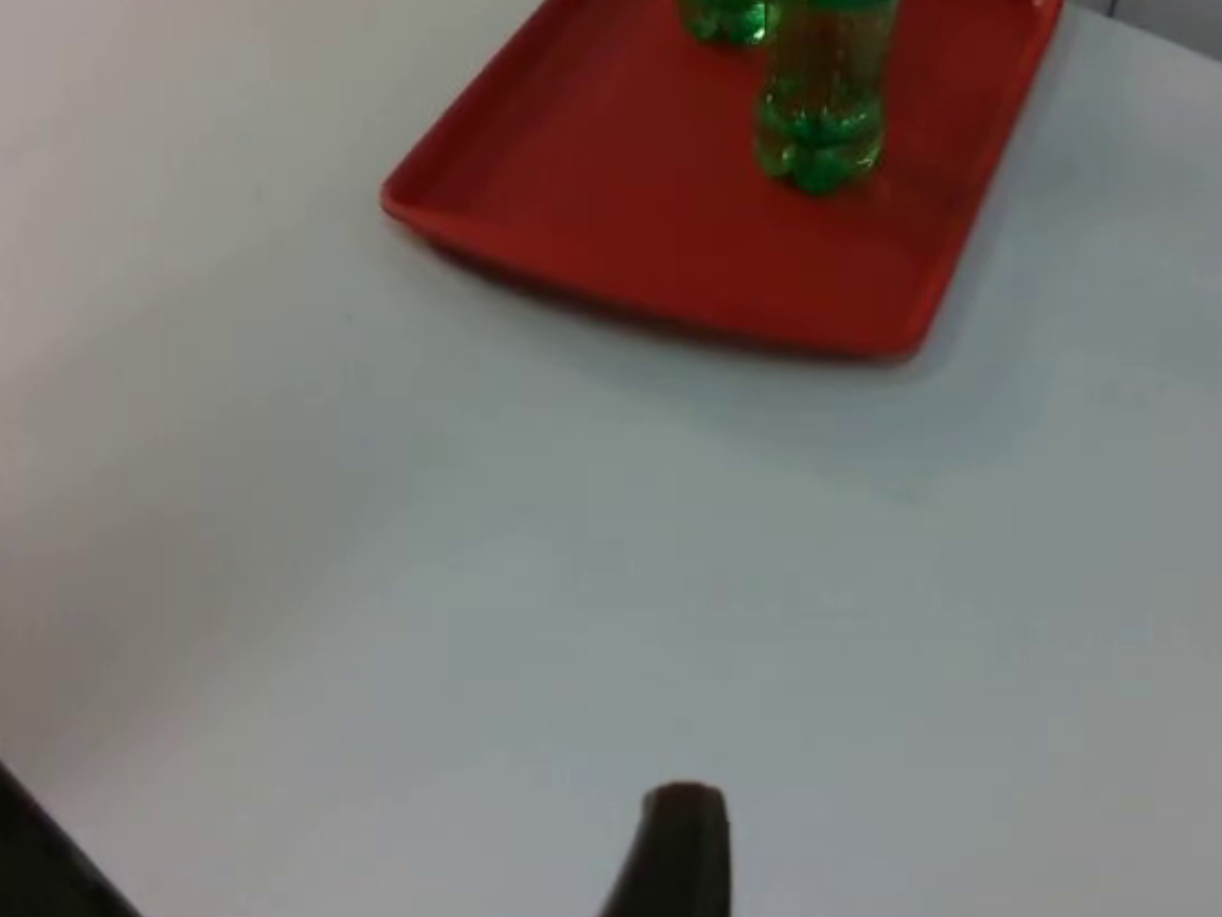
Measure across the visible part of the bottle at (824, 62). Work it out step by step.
Actual span ≈ 5.1 cm
Opposite edges: (771, 59), (885, 66)
Span in pixels = √((885 - 771)² + (66 - 59)²) = 114 px
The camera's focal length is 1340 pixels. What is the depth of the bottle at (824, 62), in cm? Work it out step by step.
Depth = focal length · actual span / span in pixels = 1340 · 5.1 / 114 = 59.9 cm
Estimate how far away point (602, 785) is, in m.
0.441
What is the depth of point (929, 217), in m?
0.632
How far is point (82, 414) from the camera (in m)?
0.545
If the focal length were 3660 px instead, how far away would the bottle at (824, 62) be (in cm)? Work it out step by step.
Depth = focal length · actual span / span in pixels = 3660 · 5.1 / 114 = 163.7 cm
